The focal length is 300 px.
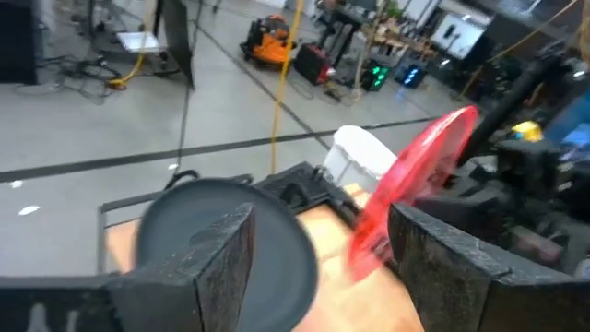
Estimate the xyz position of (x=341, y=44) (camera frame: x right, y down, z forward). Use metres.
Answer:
(0.594, -1.675, 4.019)

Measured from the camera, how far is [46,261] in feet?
3.832

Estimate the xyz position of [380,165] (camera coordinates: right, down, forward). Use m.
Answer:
(0.453, -0.018, 1.634)

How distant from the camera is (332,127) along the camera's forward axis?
318.9 cm

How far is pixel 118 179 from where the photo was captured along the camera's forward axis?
1609 mm

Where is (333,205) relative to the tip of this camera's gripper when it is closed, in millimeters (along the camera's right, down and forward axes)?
(81, 74, 653)

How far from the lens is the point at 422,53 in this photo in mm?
5056

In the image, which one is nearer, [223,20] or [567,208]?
[567,208]

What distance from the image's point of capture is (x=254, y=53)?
3516 millimetres

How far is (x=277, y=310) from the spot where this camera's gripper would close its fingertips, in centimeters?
23.1

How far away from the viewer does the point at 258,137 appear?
2.469m

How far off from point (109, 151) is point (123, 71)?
0.977 meters

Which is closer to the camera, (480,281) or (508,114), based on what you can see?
(480,281)

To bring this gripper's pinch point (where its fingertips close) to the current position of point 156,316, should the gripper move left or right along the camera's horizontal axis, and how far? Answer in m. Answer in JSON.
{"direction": "left", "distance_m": 0.032}

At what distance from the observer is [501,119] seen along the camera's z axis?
907mm

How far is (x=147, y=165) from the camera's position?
1765 millimetres

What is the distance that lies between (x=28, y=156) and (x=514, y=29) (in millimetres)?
5992

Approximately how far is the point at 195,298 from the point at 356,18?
418.5 centimetres

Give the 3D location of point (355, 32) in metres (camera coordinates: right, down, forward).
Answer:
(0.759, -1.785, 3.900)

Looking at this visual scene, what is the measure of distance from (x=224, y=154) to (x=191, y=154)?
235mm

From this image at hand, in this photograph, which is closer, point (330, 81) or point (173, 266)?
point (173, 266)

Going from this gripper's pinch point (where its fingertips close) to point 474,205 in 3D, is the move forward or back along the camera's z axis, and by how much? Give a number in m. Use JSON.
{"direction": "forward", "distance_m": 0.179}

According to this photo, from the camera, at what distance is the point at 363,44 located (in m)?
4.018

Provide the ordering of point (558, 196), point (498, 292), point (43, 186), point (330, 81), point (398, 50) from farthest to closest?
point (398, 50) → point (330, 81) → point (43, 186) → point (558, 196) → point (498, 292)

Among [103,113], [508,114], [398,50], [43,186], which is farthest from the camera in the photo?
[398,50]

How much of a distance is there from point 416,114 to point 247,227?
208.36 inches

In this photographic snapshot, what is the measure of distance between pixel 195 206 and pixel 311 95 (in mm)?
3461
